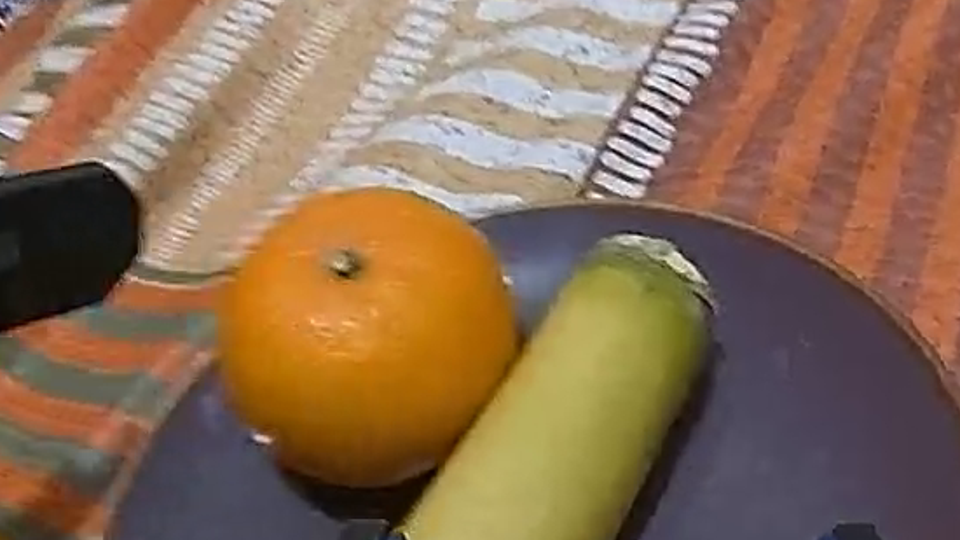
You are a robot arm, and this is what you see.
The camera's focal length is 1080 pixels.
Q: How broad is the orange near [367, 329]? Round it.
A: To fit around the orange near [367, 329], the fingers should spread 6 centimeters.
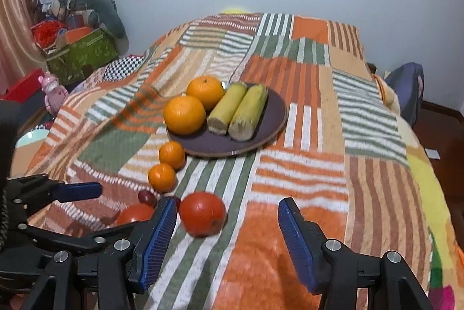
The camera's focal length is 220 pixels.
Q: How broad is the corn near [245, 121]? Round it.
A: To fit around the corn near [245, 121], the fingers should spread 3 centimeters.
